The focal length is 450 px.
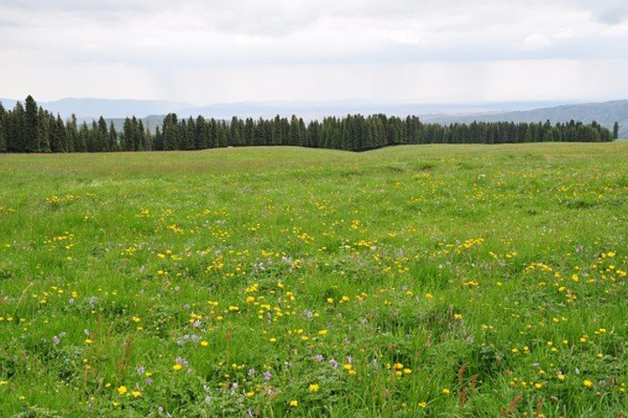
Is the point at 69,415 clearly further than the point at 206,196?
No

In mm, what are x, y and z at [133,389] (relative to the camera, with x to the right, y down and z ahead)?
(-1856, 1852, 4605)

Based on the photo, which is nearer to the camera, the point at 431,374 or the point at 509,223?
the point at 431,374

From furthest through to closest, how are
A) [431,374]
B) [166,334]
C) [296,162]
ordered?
[296,162] > [166,334] > [431,374]

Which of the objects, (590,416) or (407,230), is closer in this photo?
(590,416)

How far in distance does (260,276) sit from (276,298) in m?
1.18

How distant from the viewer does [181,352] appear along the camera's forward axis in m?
5.36

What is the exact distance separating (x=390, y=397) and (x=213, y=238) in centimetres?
763

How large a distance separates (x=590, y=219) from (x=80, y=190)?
1828 centimetres

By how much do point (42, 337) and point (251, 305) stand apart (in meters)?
2.76

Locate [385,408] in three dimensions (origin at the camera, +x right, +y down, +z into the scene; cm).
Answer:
(69, 192, 432)

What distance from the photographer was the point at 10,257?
358 inches

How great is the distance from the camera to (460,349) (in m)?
5.39

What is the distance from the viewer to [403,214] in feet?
46.6

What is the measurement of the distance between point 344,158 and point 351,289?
176 ft

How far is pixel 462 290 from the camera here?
24.3 feet

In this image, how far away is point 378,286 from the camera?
25.1 ft

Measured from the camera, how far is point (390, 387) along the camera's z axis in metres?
4.61

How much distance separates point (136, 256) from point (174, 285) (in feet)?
7.29

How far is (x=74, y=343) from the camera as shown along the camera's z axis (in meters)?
5.61

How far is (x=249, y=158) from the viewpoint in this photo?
61812mm

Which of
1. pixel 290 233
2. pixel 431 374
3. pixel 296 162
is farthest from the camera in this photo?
pixel 296 162

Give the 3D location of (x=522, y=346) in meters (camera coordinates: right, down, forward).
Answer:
(2.53, 1.66, 5.45)
